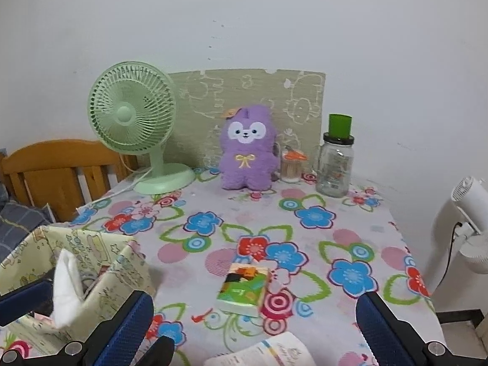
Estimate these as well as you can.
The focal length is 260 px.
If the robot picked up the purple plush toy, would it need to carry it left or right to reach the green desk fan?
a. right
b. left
b
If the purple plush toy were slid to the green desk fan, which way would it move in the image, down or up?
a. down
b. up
b
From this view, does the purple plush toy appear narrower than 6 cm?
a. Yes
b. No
b
